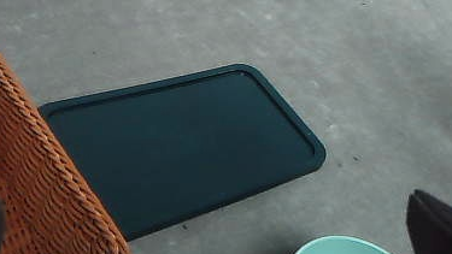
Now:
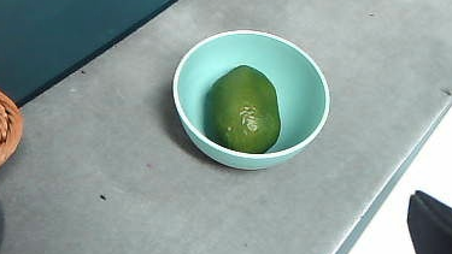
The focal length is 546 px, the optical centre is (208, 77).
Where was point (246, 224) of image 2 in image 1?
out of view
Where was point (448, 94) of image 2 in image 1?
out of view
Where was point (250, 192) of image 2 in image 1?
out of view
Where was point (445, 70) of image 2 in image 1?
out of view
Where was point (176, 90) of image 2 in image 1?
out of view
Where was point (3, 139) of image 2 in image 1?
out of view
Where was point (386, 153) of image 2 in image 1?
out of view
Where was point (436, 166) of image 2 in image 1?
out of view
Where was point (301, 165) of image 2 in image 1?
out of view
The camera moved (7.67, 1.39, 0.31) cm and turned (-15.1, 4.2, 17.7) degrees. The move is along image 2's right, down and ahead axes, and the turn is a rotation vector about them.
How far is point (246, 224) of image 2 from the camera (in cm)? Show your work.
Same point in image 1: out of view, so can't triangulate
Estimated depth: about 41.2 cm
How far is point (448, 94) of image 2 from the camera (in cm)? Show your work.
Same point in image 1: out of view, so can't triangulate
Estimated depth: about 49.9 cm
